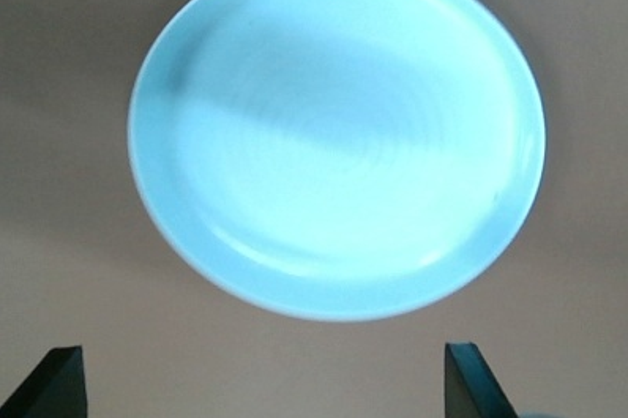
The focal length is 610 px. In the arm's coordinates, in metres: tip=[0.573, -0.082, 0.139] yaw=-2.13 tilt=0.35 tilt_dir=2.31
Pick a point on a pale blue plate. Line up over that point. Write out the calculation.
Pale blue plate: pixel (338, 114)
Spot straight below the gripper: (307, 130)
Error right in the image ≈ 0.014 m
Error up in the image ≈ 0.010 m
Image right, in the arm's axes = (cos(yaw), sin(yaw)) = (cos(-2.13), sin(-2.13)) = (-0.531, -0.848)
Image up, in the arm's axes = (-sin(yaw), cos(yaw)) = (0.848, -0.531)
Move = error right · image right + error up · image up = 0.014 · (-0.531, -0.848) + 0.010 · (0.848, -0.531) = (0.001, -0.017) m
New position = tip + move = (0.573, -0.082) + (0.001, -0.017) = (0.574, -0.099) m
Length of the move = √(0.001² + (-0.017)²) = 0.017 m
Lined up to begin with (within 0.02 m)? 0.017 < 0.02, so yes
